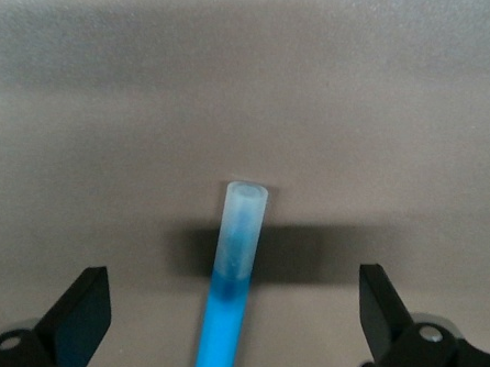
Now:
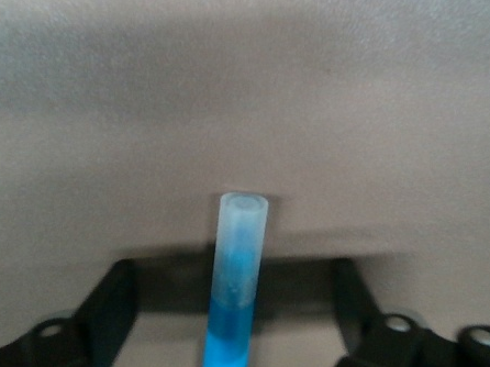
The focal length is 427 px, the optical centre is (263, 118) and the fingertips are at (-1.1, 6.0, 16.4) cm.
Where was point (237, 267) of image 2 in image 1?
[238, 244]
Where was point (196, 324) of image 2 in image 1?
[199, 284]
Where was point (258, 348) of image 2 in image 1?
[255, 306]
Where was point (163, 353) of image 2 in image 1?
[169, 305]
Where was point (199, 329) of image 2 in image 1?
[202, 287]
